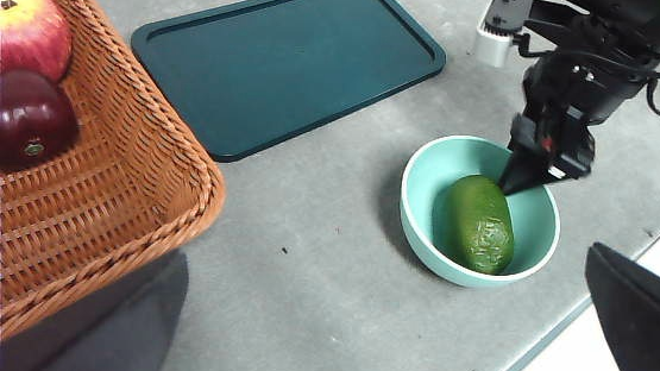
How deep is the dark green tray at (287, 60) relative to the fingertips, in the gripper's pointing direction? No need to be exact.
0.39 meters
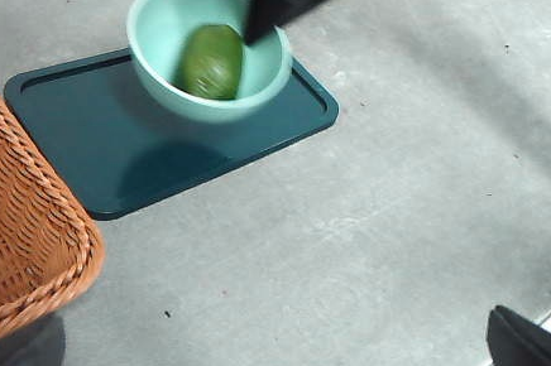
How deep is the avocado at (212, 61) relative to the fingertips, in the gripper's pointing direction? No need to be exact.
0.36 meters
